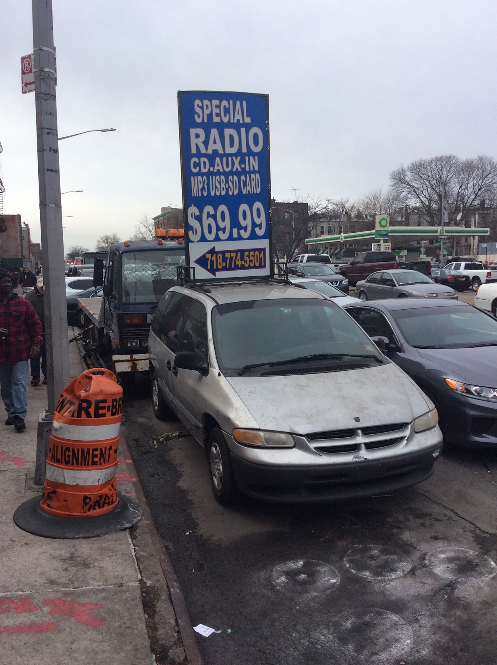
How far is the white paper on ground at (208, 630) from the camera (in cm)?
326.8
